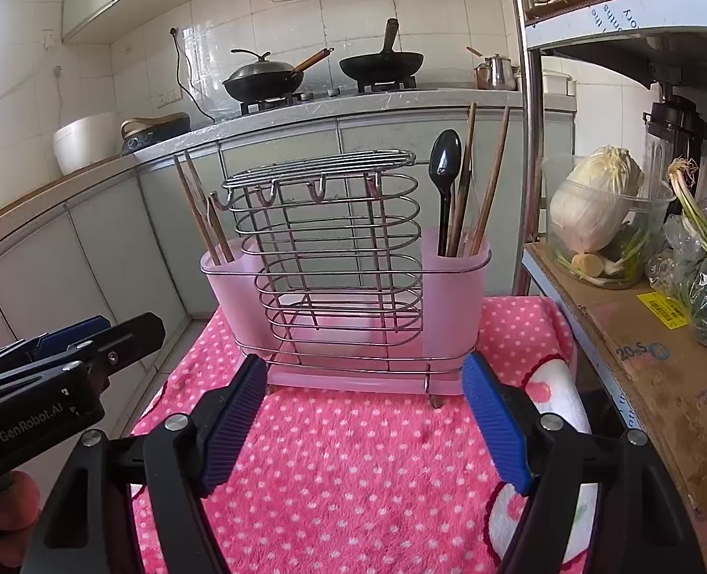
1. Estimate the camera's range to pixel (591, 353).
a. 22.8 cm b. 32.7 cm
b
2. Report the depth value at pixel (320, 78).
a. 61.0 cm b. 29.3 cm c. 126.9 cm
c
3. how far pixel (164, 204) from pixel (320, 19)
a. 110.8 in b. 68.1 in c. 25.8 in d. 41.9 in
d
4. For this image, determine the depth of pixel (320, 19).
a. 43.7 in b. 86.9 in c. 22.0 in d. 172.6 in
a
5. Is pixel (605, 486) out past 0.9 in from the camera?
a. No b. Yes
b
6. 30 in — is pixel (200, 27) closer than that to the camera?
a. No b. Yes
a
